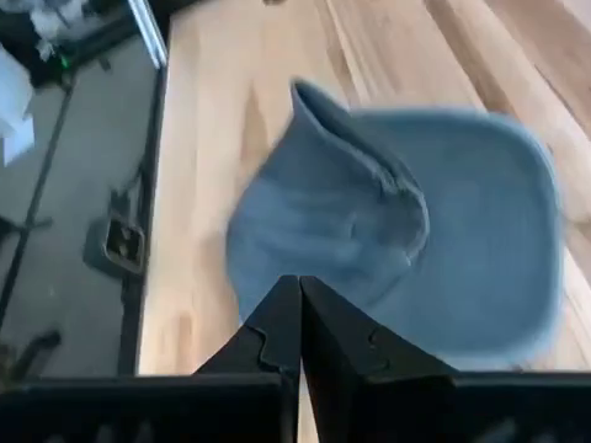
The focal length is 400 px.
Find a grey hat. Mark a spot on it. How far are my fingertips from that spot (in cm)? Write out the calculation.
Where the fingertips would meet: pixel (305, 292), depth ≈ 10.9 cm
Grey hat: pixel (399, 204), depth ≈ 26.9 cm
Forward = object depth - fingertip depth = 26.9 - 10.9 = 16.0 cm
Right of the fingertips ≈ 7.9 cm
Down from the fingertips ≈ -3.2 cm
Straight-line distance = sqrt(forward^2 + right^2 + down^2) = sqrt(16.0^2 + 7.9^2 + (-3.2)^2) = 18.1 cm
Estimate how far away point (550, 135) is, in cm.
27.3
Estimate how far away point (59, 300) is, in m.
1.640
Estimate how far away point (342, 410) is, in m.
0.068
